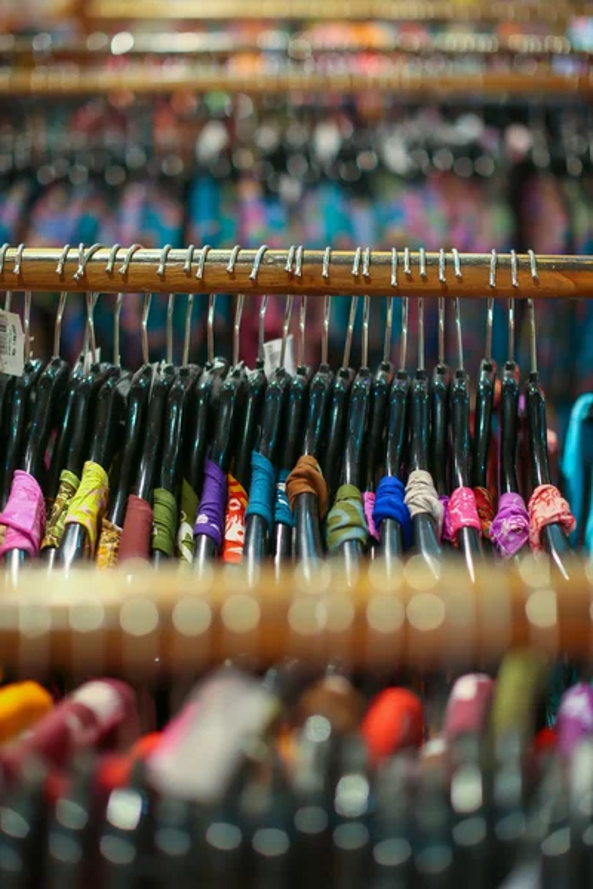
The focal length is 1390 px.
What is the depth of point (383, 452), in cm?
106.5
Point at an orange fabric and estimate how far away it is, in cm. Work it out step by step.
Pixel: (234, 522)
Opposite edges: (232, 563), (236, 480)
Size in the image = sqrt((236 - 232)^2 + (563 - 480)^2) = 83 px
Physical size ≈ 6.0 cm
Distance = focal length * physical size / size in the image = 1390 * 6.0 / 83 = 100.5 cm
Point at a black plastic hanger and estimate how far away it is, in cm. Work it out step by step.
Pixel: (540, 454)
Opposite edges: (528, 303), (567, 578)
Size in the image = sqrt((567 - 528)^2 + (578 - 303)^2) = 278 px
Physical size ≈ 21.0 cm
Distance = focal length * physical size / size in the image = 1390 * 21.0 / 278 = 105.0 cm
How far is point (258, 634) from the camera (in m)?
0.723
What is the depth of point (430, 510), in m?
0.988
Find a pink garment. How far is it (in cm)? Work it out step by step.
Pixel: (547, 513)
Opposite edges: (538, 551), (553, 485)
Size in the image = sqrt((553 - 538)^2 + (551 - 485)^2) = 68 px
Physical size ≈ 4.8 cm
Distance = focal length * physical size / size in the image = 1390 * 4.8 / 68 = 98.1 cm
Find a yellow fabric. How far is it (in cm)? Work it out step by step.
Pixel: (89, 503)
Opposite edges: (89, 553), (94, 463)
Size in the image = sqrt((94 - 89)^2 + (553 - 463)^2) = 90 px
Physical size ≈ 6.5 cm
Distance = focal length * physical size / size in the image = 1390 * 6.5 / 90 = 100.4 cm
